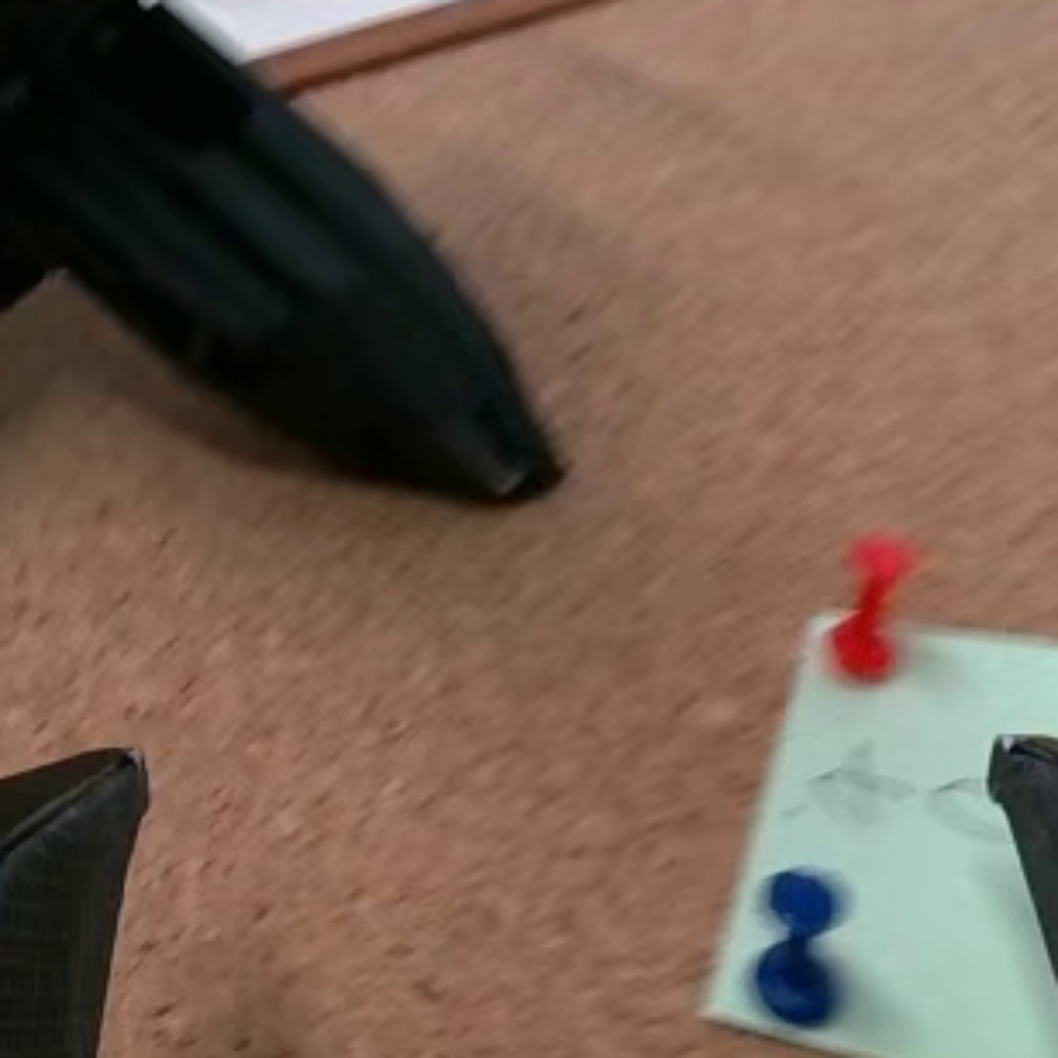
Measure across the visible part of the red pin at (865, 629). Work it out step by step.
Actual size ≈ 1.5 cm
Edge pixels: (856, 679), (882, 540)
Apparent size = √((882 − 856)² + (679 − 540)²) = 141 px
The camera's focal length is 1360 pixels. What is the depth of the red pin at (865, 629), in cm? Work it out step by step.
Depth = focal length × actual size ÷ apparent size = 1360 × 1.5 ÷ 141 = 14.5 cm
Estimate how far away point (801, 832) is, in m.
0.126
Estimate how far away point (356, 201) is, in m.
0.158
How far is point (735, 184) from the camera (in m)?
0.213
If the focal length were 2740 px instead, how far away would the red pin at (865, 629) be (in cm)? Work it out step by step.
Depth = focal length × actual size ÷ apparent size = 2740 × 1.5 ÷ 141 = 29.1 cm
